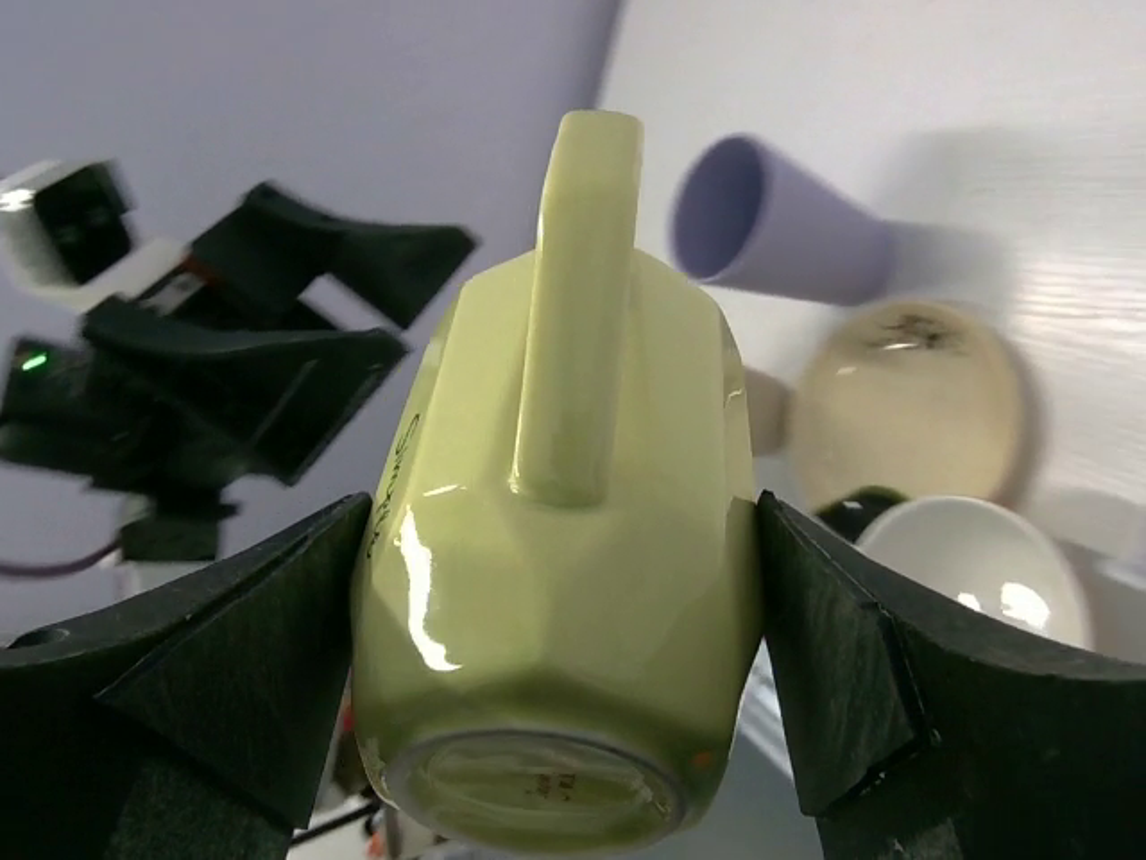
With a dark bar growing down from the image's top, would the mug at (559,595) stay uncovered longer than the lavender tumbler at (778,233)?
Yes.
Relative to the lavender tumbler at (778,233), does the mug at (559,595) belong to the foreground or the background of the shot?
The foreground.
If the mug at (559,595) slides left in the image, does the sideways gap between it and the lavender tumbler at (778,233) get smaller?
No.
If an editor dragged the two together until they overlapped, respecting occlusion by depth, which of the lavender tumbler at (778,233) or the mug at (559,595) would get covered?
The lavender tumbler.
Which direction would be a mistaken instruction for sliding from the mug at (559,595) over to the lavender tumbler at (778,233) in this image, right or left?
Left.
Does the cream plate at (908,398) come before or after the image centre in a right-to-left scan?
Before.
